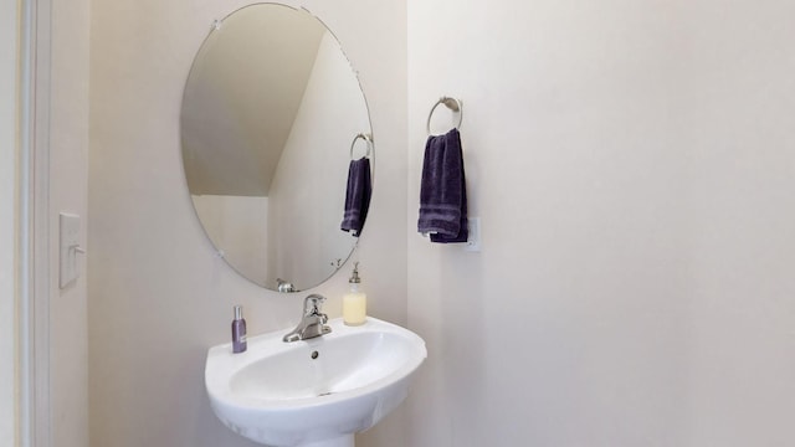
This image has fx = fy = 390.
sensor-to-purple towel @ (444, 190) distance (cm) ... 104
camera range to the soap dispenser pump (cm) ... 107
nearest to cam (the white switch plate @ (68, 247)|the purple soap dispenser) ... white switch plate
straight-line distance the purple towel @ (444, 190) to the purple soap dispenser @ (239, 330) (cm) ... 61
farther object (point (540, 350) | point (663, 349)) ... point (540, 350)
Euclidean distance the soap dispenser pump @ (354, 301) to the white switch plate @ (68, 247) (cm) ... 62
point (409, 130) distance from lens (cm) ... 128
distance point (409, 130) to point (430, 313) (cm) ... 59
